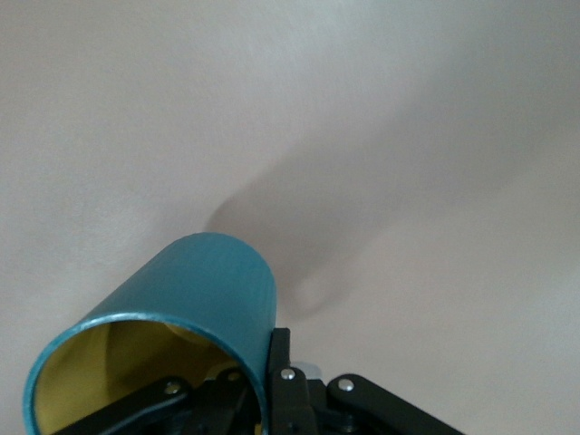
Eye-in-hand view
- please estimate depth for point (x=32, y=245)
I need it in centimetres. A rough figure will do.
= 24
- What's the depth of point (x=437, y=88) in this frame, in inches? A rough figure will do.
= 9
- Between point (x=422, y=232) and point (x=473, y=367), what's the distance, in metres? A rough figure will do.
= 0.13
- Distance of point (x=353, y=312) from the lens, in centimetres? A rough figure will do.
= 27
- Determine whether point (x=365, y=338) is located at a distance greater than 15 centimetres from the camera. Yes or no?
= Yes
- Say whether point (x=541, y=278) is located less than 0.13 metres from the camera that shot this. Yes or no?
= No
